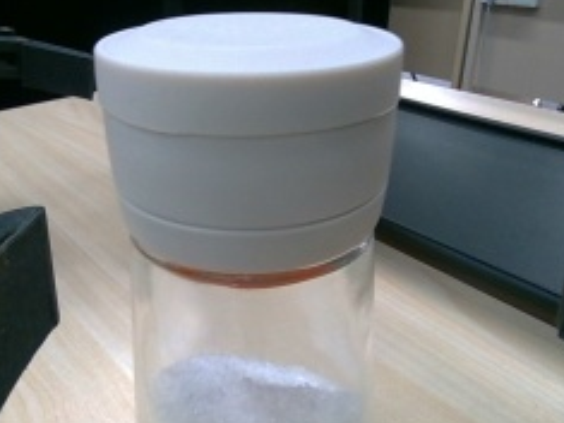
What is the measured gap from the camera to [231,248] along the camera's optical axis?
0.09 meters

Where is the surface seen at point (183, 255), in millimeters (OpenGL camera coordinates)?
(-17, -7, -88)

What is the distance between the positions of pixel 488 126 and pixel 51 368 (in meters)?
0.37

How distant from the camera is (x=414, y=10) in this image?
1.70 m

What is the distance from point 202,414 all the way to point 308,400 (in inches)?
0.81

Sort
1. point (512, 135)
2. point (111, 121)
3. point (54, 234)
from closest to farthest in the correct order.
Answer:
point (111, 121) < point (54, 234) < point (512, 135)

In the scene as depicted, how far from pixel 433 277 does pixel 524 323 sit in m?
0.05

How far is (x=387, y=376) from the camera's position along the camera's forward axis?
21.1cm

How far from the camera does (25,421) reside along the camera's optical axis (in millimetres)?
192

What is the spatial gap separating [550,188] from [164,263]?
1.050 ft

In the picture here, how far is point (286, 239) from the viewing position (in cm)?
8.5

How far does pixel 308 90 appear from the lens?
74 mm

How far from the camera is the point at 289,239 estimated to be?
0.09 metres

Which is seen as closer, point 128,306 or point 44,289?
point 44,289

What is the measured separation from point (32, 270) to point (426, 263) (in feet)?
0.76

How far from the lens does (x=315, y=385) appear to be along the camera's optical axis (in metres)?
0.10

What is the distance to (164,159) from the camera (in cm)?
8.0

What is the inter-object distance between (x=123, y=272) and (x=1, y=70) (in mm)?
133

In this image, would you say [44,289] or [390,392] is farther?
[390,392]

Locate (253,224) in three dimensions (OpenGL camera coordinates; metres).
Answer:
(-0.005, -0.002, -0.083)

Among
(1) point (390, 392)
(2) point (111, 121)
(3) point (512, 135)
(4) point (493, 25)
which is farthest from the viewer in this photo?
(4) point (493, 25)

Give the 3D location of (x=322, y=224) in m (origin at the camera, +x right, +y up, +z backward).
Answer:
(0.007, -0.002, -0.086)

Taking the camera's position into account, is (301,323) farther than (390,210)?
No
